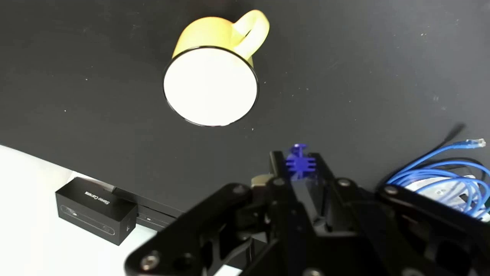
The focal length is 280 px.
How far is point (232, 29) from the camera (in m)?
0.29
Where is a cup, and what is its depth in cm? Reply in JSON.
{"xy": [209, 77], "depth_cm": 26.5}
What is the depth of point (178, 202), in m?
0.56
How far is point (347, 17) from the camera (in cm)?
31.8
